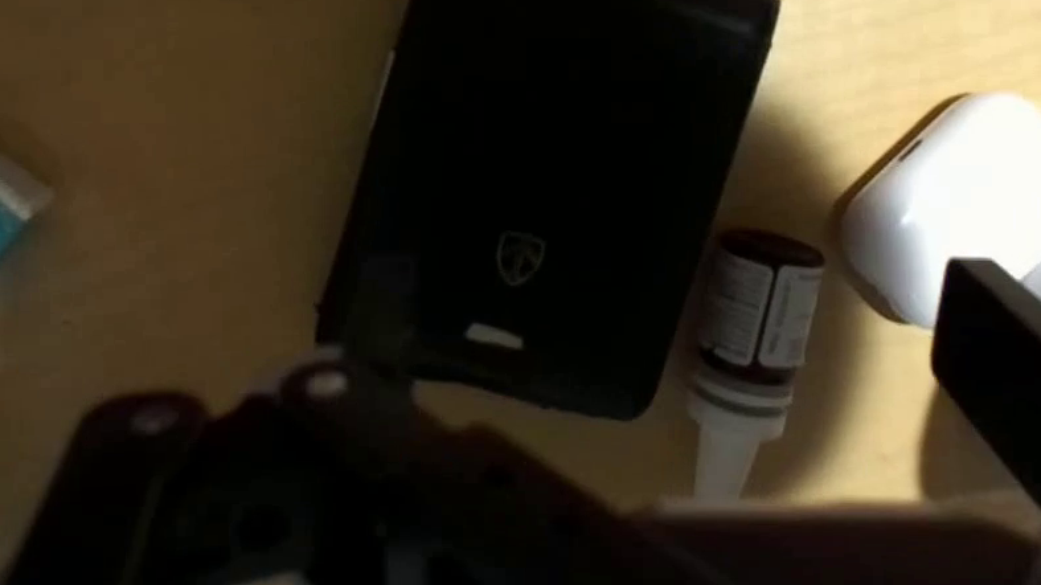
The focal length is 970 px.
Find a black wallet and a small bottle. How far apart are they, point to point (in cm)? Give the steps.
Black wallet: at (581, 48), depth: about 22.0 cm
Small bottle: at (769, 266), depth: about 23.8 cm
Gap in the image plane: about 7.0 cm
Depth gap = 23.8 - 22.0 = 1.8 cm
Distance = sqrt(gap in the image plane^2 + depth gap^2) = sqrt(7.0^2 + 1.8^2) = 7.2 cm
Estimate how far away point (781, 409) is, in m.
0.245
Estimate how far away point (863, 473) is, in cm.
27.9
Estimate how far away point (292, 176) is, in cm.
24.0
